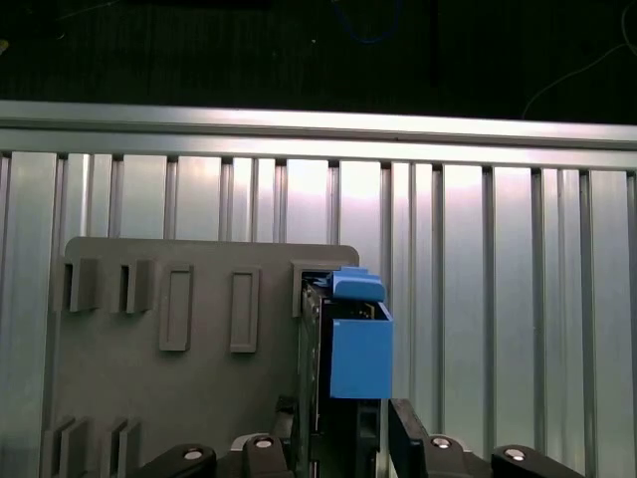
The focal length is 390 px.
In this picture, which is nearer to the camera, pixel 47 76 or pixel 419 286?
pixel 419 286

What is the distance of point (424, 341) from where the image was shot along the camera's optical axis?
0.294m

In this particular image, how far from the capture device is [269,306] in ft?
0.915

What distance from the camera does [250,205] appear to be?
291 mm

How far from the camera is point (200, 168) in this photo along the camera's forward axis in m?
0.289

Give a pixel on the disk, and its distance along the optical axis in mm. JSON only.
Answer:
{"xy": [360, 359], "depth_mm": 131}

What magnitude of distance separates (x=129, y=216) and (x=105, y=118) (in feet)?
0.245

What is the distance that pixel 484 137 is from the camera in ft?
1.000

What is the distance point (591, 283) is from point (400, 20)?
109.8 centimetres

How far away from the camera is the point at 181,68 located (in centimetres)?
111.0

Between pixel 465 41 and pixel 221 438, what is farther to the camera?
pixel 465 41

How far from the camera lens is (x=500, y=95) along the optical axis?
1.162 m

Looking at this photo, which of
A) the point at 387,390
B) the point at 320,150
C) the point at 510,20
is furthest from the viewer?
the point at 510,20

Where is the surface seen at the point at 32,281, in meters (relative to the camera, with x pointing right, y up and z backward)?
(-0.203, -0.027, -0.275)

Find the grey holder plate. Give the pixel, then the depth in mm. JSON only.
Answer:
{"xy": [200, 399], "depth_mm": 274}

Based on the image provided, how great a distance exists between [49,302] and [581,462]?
0.411 meters

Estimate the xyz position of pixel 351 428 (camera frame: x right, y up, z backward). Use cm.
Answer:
(1.1, -6.4, -13.5)

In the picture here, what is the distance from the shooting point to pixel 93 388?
269 mm

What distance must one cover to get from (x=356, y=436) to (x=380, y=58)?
119.0 centimetres
